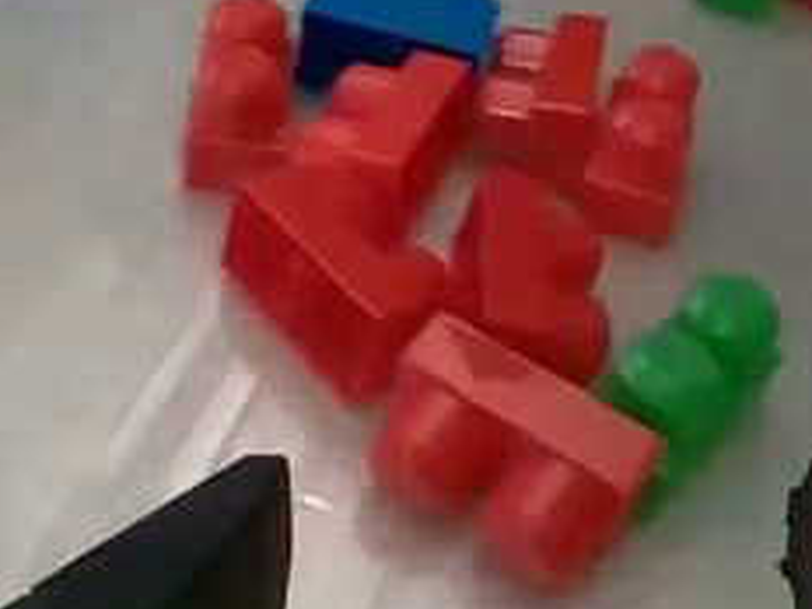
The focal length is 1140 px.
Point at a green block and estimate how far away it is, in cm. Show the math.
Position in the image: (687, 376)
Edge pixels: (642, 339), (733, 430)
Size in pixels = sqrt((733 - 642)^2 + (430 - 339)^2) = 129 px
True size ≈ 3.5 cm
Distance from the camera = focal length * true size / size in pixels = 1140 * 3.5 / 129 = 30.9 cm
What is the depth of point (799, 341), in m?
0.347
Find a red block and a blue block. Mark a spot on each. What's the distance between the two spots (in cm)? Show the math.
Red block: pixel (502, 439), depth ≈ 26.4 cm
Blue block: pixel (383, 12), depth ≈ 38.2 cm
Difference across the image ≈ 13.4 cm
Depth difference = 38.2 - 26.4 = 11.8 cm
Straight-line distance = sqrt(difference across the image^2 + depth difference^2) = sqrt(13.4^2 + 11.8^2) = 17.9 cm
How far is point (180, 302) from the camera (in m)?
0.318
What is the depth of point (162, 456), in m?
0.281
